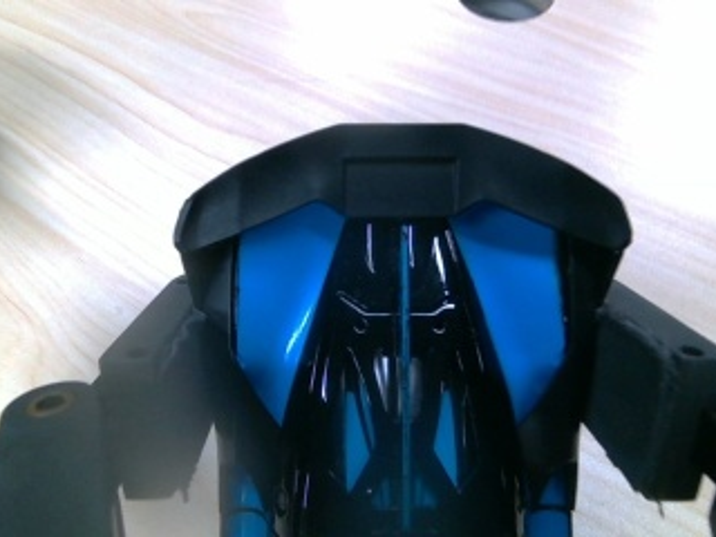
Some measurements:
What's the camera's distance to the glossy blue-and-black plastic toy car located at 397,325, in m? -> 0.078 metres
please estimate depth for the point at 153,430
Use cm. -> 6.5 centimetres
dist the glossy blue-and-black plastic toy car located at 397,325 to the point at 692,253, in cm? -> 15.5 centimetres
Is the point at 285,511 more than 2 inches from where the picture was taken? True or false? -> true
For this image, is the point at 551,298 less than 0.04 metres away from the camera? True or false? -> false
